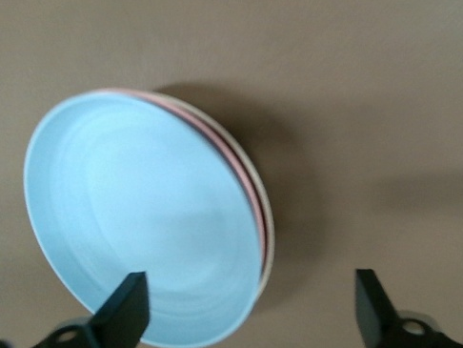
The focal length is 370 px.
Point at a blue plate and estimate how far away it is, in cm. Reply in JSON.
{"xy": [131, 193], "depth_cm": 28.7}
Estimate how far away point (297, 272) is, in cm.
28.8
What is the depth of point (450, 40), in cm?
22.6
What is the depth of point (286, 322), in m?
0.301
